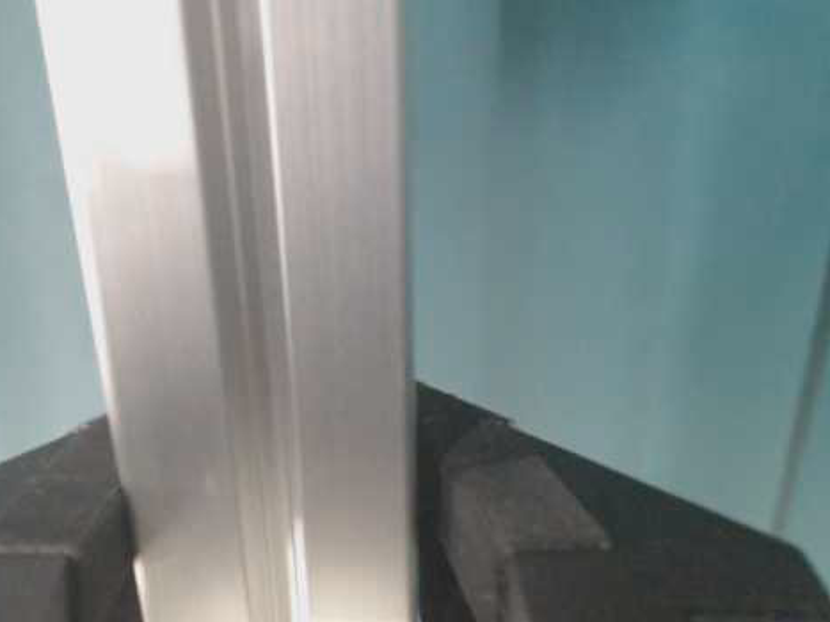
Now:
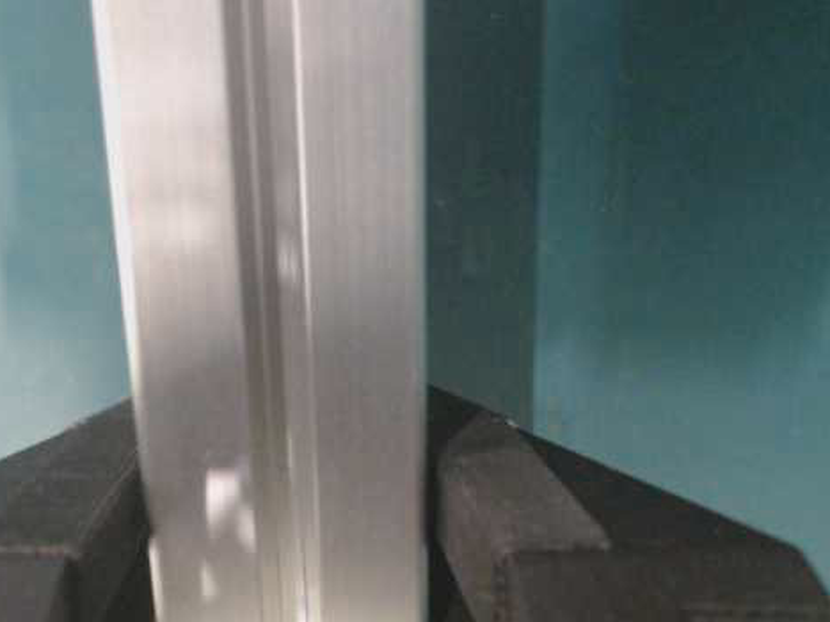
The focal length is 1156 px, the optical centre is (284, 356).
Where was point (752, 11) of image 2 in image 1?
out of view
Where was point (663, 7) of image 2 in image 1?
out of view
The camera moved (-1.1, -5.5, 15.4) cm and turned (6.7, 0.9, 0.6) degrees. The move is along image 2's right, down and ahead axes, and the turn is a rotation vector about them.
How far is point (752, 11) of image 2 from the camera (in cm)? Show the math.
Match in image 1: out of view, so can't triangulate
Estimated depth ~ 14.9 cm
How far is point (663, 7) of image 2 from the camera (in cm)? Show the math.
Match in image 1: out of view, so can't triangulate
Estimated depth ~ 15.0 cm
